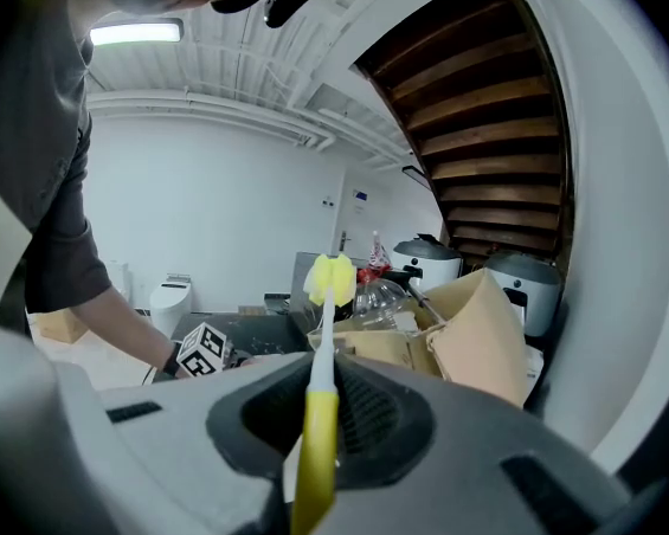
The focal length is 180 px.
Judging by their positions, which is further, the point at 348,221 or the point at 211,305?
the point at 348,221

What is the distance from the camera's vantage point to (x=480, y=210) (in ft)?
5.072

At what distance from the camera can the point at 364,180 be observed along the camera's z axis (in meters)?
2.709

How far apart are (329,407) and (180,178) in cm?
256.0

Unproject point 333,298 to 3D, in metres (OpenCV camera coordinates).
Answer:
(-0.001, 0.027, 0.153)

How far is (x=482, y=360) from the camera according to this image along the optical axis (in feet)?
0.630

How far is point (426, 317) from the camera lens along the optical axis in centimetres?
67.4

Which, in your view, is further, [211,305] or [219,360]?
[211,305]

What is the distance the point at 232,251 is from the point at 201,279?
20.97 inches

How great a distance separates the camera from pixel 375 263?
1026 mm

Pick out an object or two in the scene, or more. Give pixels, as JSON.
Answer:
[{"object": "brush", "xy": [317, 427]}]

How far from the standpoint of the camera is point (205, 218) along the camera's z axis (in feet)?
5.872

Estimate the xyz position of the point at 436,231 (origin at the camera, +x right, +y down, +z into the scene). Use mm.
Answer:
(2363, -836, 3792)

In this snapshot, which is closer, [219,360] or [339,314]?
[219,360]

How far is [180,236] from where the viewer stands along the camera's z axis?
1.678 metres

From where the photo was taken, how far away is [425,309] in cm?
60.1

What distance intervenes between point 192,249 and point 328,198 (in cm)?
192.3

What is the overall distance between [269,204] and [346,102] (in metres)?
1.508
